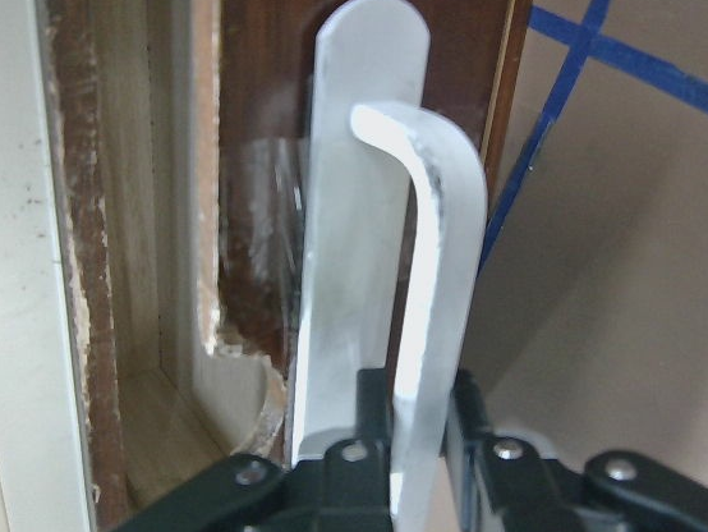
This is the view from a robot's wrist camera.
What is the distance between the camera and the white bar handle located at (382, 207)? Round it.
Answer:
I'd say 0.14 metres.
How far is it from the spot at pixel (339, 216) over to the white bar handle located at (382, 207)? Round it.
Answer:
roughly 0.01 metres
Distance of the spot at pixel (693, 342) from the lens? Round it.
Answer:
Estimated at 0.25 metres.
